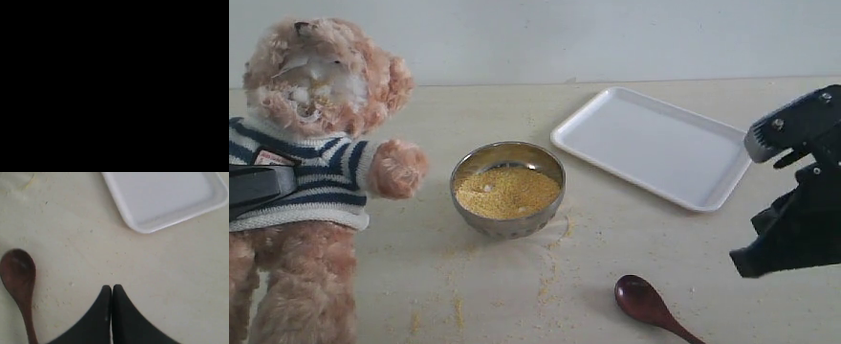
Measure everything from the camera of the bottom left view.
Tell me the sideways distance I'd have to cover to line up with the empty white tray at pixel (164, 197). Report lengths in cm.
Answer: 8.8 centimetres right
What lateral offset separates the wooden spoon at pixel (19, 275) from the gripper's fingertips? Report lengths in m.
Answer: 0.110 metres left
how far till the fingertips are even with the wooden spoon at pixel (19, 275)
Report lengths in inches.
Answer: roughly 3.4 inches
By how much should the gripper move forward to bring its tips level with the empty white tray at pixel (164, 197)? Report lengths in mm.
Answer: roughly 206 millimetres
